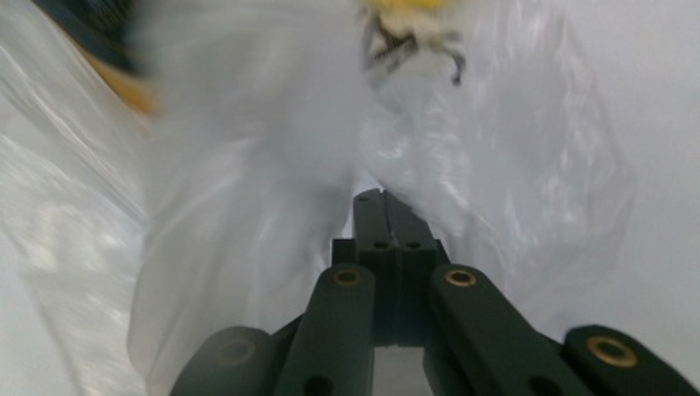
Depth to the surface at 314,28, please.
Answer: 17.8cm
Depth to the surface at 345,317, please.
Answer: 6.1cm
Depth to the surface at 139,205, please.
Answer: 16.7cm
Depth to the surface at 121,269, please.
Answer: 16.3cm
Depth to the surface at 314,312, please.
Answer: 6.2cm
